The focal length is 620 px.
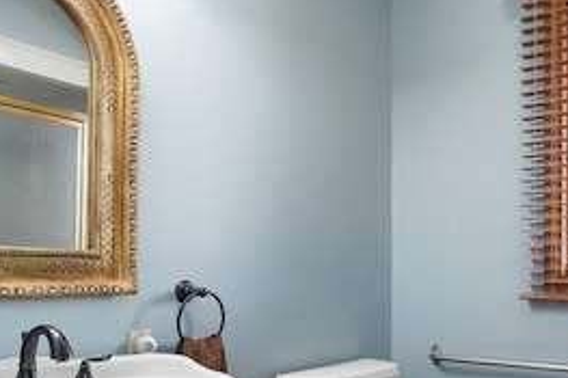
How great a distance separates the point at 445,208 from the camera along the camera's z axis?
7.51 feet

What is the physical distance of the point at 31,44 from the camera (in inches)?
59.9

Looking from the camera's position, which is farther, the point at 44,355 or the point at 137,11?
the point at 137,11

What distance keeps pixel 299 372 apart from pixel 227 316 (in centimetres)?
32

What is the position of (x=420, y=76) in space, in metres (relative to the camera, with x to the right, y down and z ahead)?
(0.54, -0.43, 2.43)

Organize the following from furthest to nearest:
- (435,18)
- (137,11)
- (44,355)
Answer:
(435,18)
(137,11)
(44,355)

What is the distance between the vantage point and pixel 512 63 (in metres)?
2.16

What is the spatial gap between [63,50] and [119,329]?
2.14 ft

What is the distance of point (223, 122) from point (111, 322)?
25.5 inches

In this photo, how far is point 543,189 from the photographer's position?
6.66ft

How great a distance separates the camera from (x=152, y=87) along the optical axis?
171cm

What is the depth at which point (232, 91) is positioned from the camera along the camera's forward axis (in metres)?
1.90

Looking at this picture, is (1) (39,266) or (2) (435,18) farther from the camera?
(2) (435,18)

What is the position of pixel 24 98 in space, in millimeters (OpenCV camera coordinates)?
(-540, -181, 1501)

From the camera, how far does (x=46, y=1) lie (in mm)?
1557

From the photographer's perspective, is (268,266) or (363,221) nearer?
(268,266)

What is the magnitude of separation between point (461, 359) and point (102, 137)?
54.7 inches

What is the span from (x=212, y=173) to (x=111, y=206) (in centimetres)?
33

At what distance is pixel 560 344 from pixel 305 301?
875 millimetres

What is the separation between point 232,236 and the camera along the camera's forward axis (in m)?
1.85

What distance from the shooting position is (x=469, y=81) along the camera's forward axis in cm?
228

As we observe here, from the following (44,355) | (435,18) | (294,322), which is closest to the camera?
(44,355)

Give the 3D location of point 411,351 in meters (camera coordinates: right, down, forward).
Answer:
(0.50, 0.63, 2.31)
